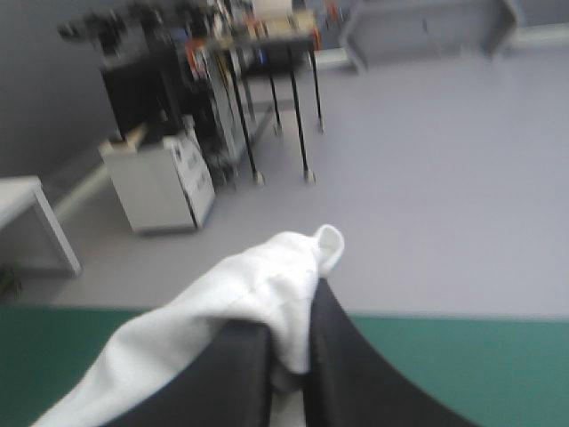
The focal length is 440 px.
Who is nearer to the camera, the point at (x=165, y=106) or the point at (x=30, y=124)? the point at (x=165, y=106)
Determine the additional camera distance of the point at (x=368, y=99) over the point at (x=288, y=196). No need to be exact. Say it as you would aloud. one hundred thirty-one centimetres
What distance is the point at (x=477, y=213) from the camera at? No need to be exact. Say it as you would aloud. two hundred twenty-one centimetres
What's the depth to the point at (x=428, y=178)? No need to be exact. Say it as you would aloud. two hundred fifty-eight centimetres
